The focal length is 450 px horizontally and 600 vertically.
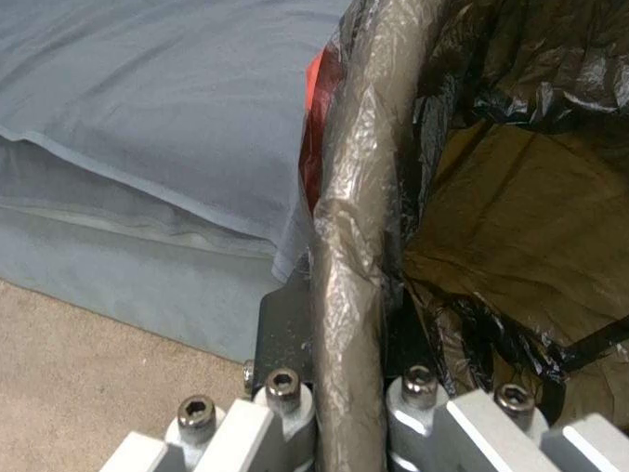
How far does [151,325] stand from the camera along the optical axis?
66.9 cm

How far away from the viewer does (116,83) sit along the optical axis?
525 mm

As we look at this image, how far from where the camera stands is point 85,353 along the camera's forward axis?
26.55 inches

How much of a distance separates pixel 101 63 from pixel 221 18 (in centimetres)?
16.6

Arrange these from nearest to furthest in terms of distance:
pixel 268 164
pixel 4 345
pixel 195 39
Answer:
1. pixel 268 164
2. pixel 195 39
3. pixel 4 345

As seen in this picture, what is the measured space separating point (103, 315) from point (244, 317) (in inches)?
11.65

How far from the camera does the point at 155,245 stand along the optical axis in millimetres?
554

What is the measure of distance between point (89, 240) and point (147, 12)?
281 mm

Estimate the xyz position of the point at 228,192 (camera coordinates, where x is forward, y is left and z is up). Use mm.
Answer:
(432, 84, 30)

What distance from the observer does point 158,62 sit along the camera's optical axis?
1.818 ft

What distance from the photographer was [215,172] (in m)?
0.431

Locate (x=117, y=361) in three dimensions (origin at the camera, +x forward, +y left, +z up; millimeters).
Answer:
(657, 293, -141)

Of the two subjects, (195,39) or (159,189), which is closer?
(159,189)

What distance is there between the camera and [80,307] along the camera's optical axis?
735 millimetres

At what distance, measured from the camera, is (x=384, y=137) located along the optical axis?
112 millimetres

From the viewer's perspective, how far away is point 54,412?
2.017 feet

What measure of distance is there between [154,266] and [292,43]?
10.76 inches

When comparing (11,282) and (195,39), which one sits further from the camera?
(11,282)

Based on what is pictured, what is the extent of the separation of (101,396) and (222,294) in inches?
9.02

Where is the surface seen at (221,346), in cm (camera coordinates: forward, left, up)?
(62.3, 13.0, -11.5)

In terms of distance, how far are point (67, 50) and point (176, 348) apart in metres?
0.357

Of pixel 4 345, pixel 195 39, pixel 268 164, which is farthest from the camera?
pixel 4 345

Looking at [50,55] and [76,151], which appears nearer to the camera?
[76,151]
